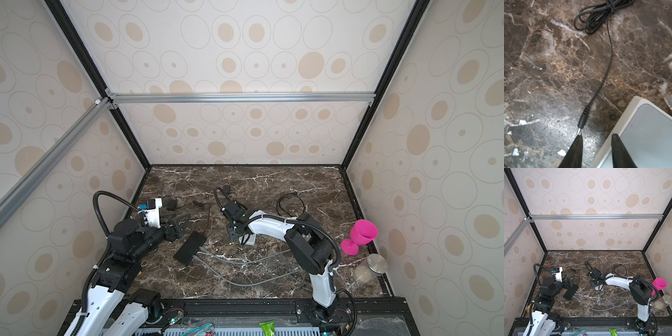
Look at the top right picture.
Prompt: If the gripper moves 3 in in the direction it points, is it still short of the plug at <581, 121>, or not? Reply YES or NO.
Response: NO

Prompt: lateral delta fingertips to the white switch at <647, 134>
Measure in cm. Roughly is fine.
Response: right 5 cm

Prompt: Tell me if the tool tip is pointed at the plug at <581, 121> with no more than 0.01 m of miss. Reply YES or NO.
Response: NO

